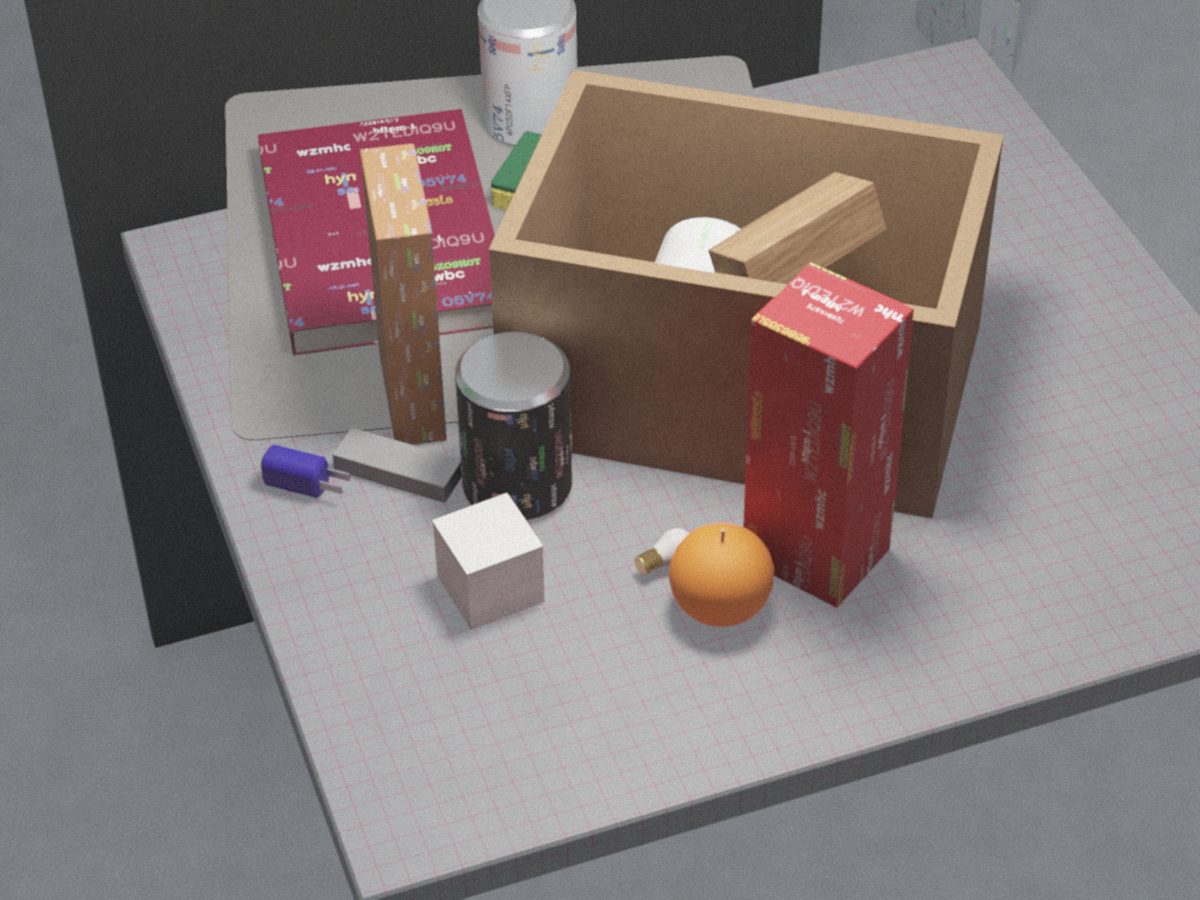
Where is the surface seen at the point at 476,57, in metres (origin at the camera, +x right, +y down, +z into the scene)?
(-0.112, -0.357, 2.321)

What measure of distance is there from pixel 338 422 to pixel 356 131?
0.301m

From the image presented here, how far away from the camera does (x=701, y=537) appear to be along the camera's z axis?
1601 mm

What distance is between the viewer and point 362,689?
1592mm

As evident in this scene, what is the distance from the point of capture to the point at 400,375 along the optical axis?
1.699 metres

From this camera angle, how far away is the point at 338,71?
2.278m

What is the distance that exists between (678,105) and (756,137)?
5.8 cm

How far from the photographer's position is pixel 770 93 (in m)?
2.033

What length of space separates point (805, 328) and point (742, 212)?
301 mm

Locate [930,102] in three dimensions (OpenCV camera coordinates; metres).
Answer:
(0.262, -0.275, 2.022)

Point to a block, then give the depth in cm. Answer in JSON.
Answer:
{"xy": [803, 232], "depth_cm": 167.3}

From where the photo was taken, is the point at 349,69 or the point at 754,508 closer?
the point at 754,508

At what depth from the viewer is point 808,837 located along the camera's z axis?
98.56 inches

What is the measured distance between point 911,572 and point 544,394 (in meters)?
0.267

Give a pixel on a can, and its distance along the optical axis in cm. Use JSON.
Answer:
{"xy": [515, 422], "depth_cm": 162.6}

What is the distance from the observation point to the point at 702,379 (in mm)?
1660

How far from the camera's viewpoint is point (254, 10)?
2205mm

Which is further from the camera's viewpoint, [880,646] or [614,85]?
[614,85]

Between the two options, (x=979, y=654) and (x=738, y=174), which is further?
(x=738, y=174)
